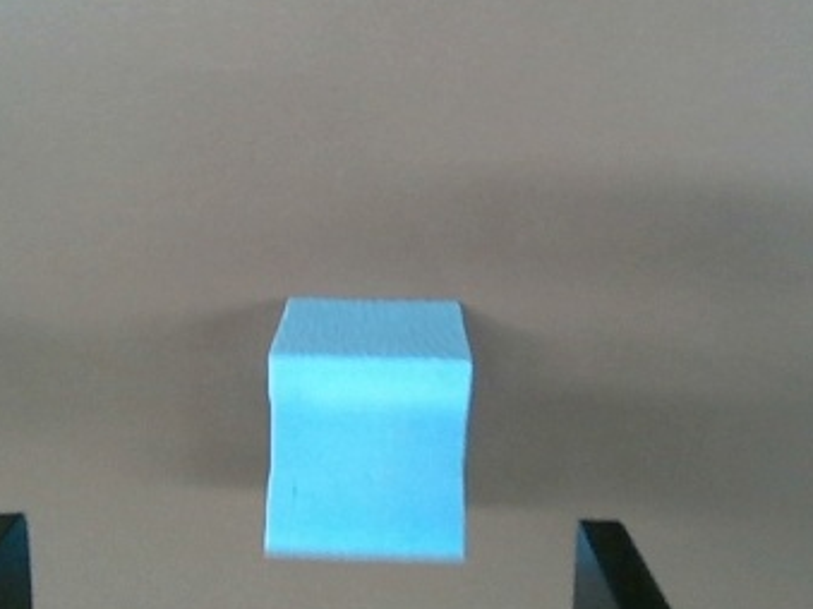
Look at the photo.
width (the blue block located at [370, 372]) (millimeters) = 55
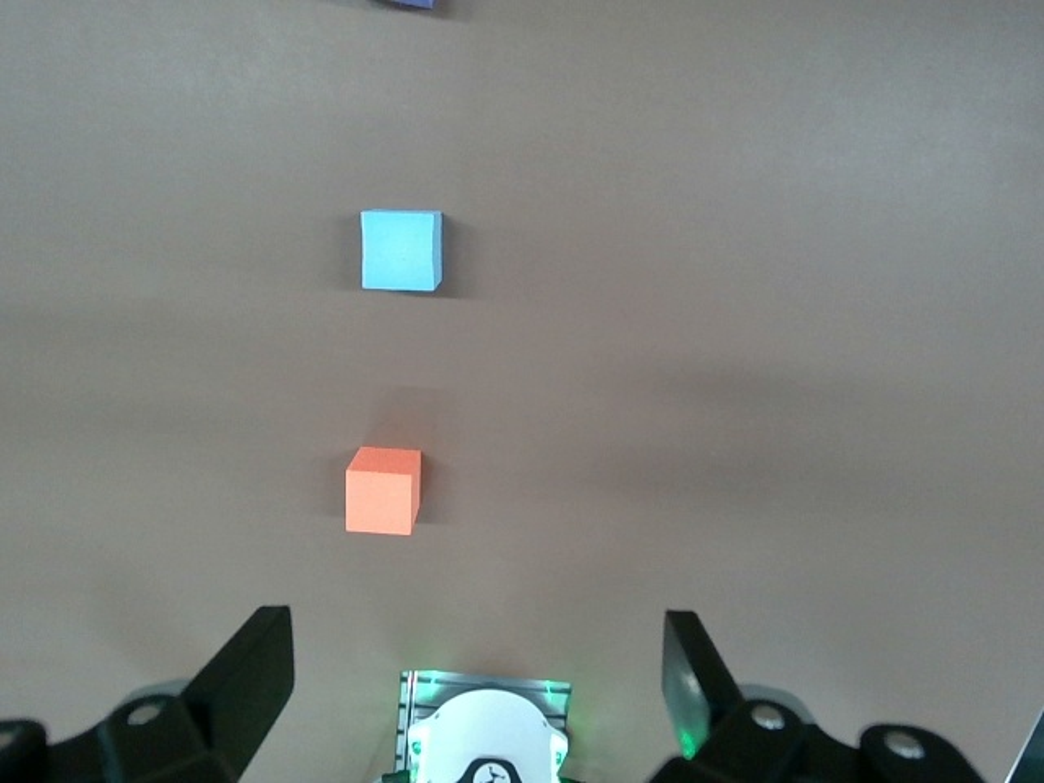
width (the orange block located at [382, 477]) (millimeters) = 65
